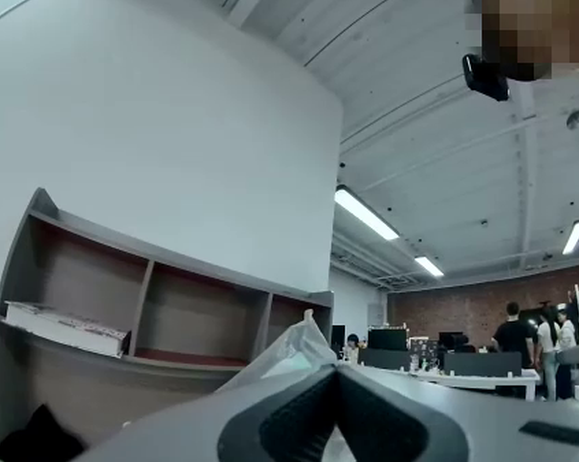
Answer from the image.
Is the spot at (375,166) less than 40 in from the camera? No.
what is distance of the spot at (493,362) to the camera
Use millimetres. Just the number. 1135
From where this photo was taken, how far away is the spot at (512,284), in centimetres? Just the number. 279.5
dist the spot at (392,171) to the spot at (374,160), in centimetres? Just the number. 27.4
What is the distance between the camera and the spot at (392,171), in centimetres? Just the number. 217.8
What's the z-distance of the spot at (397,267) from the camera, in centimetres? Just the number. 446.9
